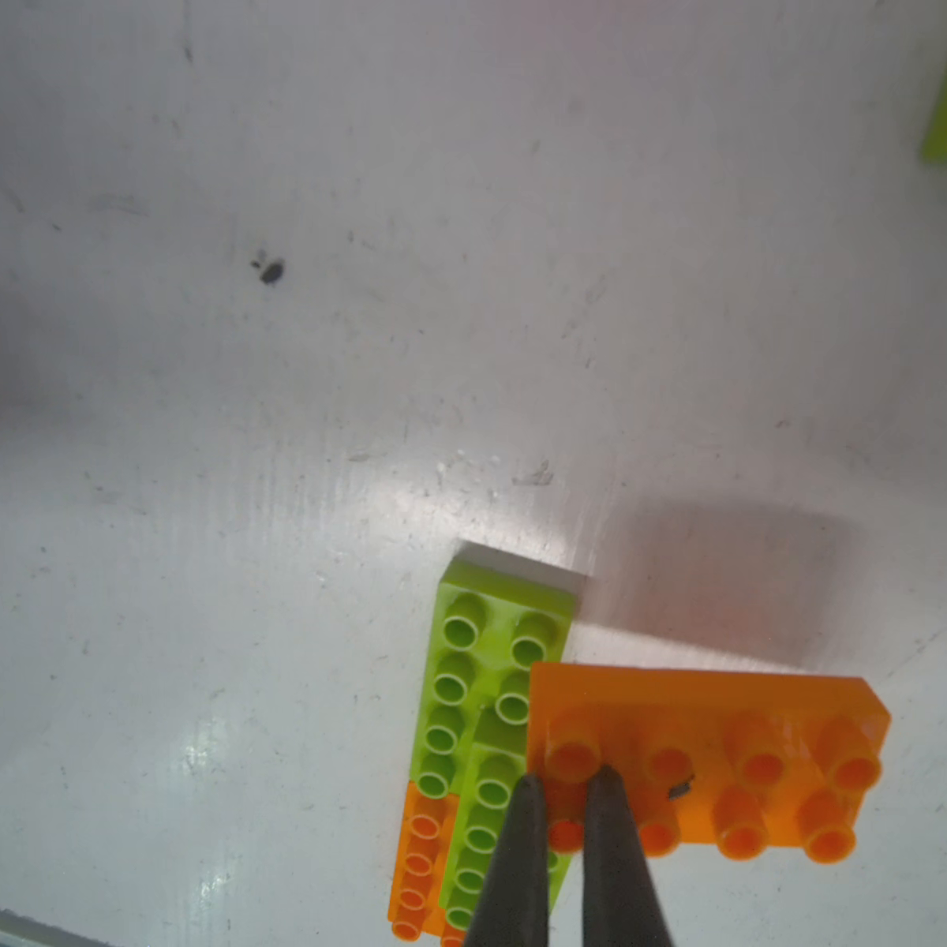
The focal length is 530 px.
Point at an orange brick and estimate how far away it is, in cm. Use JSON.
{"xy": [761, 747], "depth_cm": 8.9}
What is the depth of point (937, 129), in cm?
8.6
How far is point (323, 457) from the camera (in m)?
0.12
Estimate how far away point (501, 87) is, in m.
0.09
